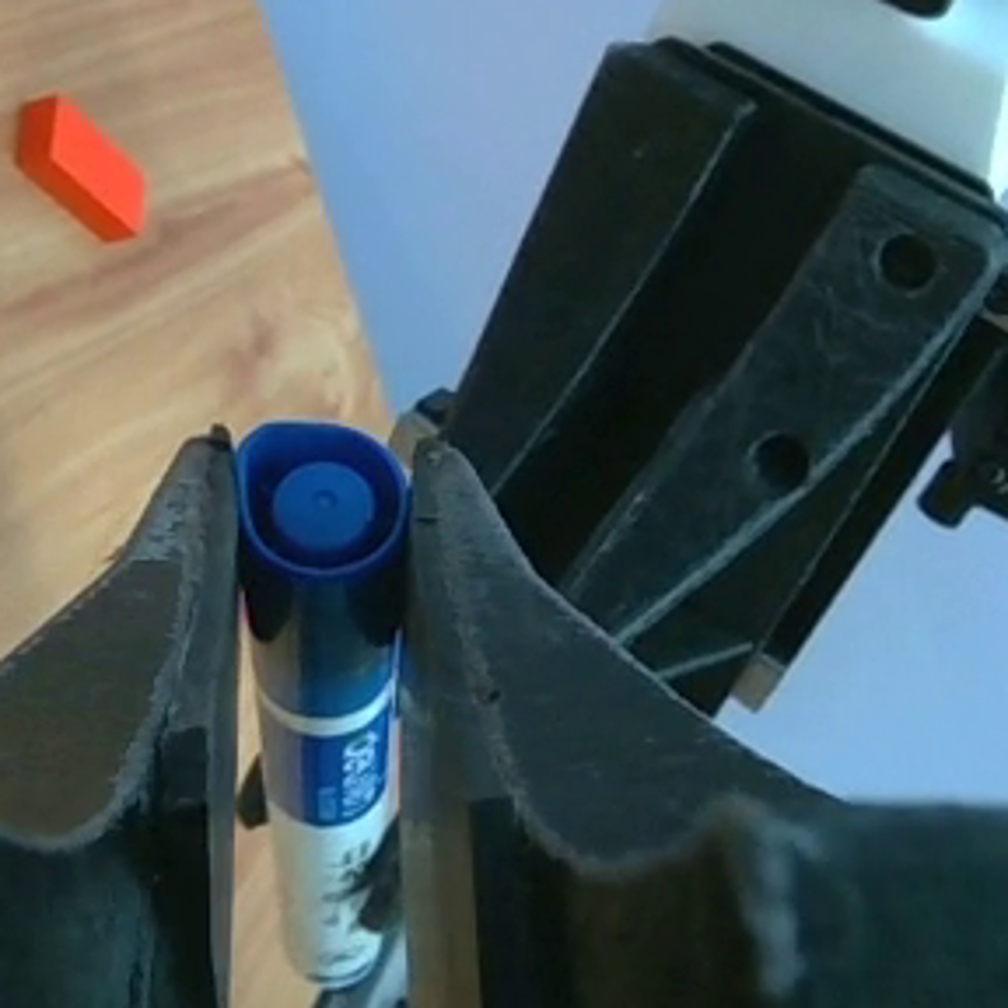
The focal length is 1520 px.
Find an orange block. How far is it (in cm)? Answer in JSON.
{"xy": [85, 173], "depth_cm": 47.4}
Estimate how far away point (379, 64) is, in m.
0.708
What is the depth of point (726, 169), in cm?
22.1
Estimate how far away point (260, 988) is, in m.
0.485
